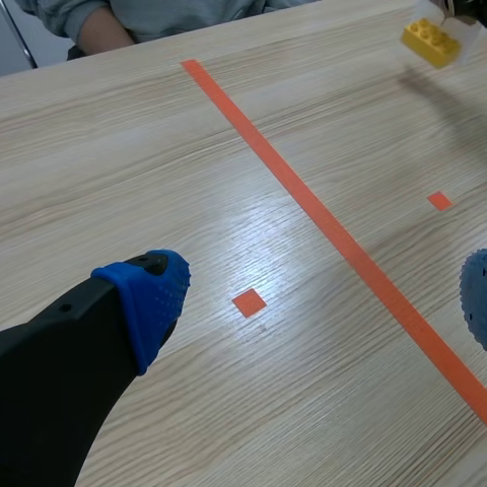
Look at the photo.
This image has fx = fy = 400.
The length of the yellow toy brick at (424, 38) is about 2.7 in.
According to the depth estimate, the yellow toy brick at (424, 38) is 18.0 in from the camera.
